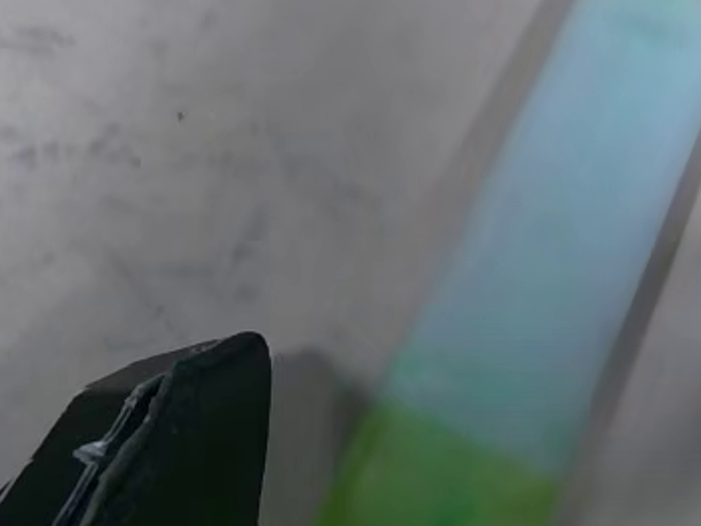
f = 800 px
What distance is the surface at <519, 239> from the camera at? The depth is 0.110 m.
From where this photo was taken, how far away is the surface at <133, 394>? Close to 0.076 m.
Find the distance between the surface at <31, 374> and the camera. 0.113 m, roughly.
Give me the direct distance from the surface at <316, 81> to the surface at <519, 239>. approx 0.041 m
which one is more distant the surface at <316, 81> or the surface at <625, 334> The surface at <316, 81> is further.
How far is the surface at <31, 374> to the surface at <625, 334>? ~0.081 m
